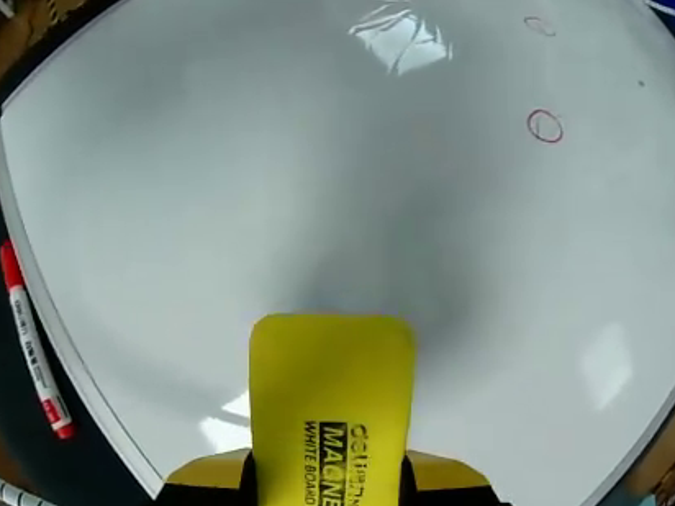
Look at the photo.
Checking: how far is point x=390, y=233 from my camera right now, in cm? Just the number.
18.3
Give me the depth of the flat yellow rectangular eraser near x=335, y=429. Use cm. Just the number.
8.4
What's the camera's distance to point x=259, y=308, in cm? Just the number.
17.3
